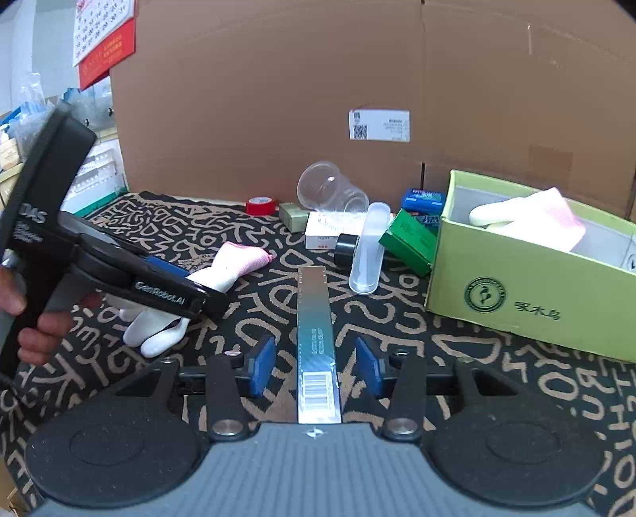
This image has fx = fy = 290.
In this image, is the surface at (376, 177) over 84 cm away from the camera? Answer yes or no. no
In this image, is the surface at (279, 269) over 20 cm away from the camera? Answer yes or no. yes
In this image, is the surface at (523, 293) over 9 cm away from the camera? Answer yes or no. yes
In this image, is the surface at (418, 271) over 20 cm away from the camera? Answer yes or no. yes
